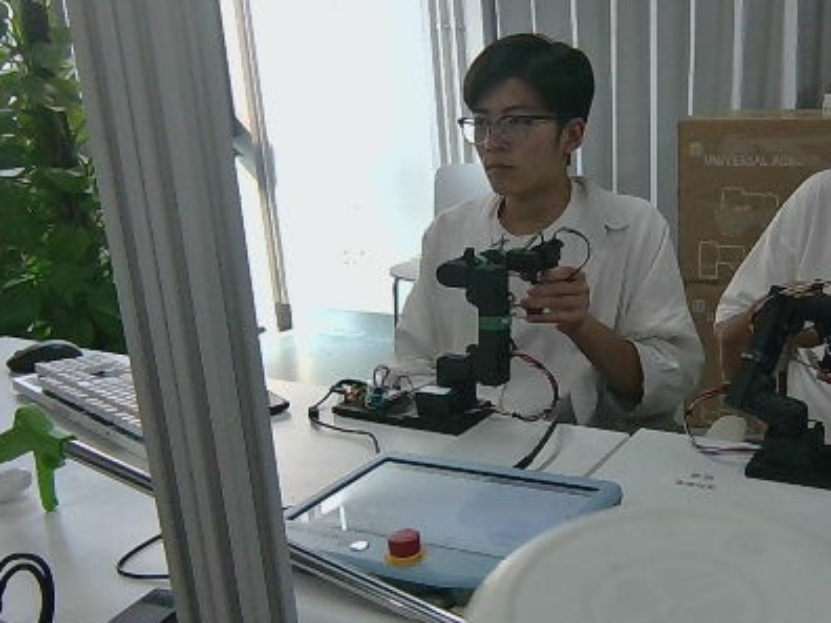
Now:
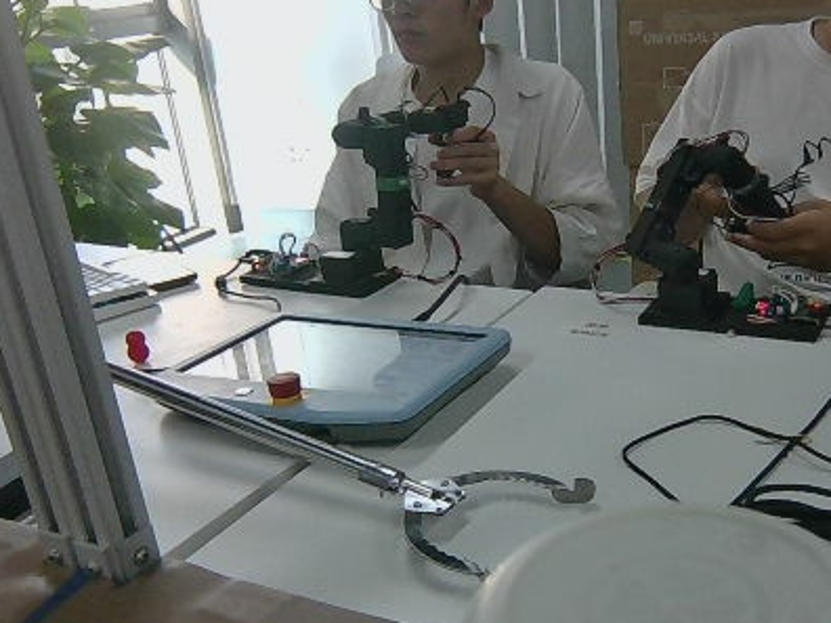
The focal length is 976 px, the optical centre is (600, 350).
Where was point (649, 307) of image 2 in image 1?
[754, 458]
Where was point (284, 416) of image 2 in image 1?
[404, 576]
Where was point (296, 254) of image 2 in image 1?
[389, 386]
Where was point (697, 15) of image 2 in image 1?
[758, 139]
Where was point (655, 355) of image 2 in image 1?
[767, 514]
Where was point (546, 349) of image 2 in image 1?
[654, 502]
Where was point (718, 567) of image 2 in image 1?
moved
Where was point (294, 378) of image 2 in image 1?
[414, 536]
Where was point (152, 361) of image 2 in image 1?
hidden
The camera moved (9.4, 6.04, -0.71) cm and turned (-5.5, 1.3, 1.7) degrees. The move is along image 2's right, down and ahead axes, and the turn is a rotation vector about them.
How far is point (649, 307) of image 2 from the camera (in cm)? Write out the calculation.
In image 1: (754, 458)
Lens distortion: small
With the camera's turn undone = (754, 458) rotated by (5.5, -1.3, -1.7) degrees = (732, 359)
Disparity in x = 732 - 649 = 83 px
Pixels from centre = 732 - 600 = 132 px
Depth = (focal length * move right - pixels from centre * move ahead) / disparity = (976 * 9.4 - 132 * (-0.71)) / 83 = (9174.4 - (-93.72)) / 83 = 9268.12 / 83 = 111.7 cm
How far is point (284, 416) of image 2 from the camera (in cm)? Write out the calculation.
In image 1: (404, 576)
Lens distortion: small
With the camera's turn undone = (404, 576) rotated by (5.5, -1.3, -1.7) degrees = (390, 486)
Disparity in x = 390 - 284 = 106 px
Pixels from centre = 390 - 600 = -210 px
Depth = (focal length * move right - pixels from centre * move ahead) / disparity = (976 * 9.4 - (-210) * (-0.71)) / 106 = (9174.4 - 149.1) / 106 = 9025.3 / 106 = 85.1 cm
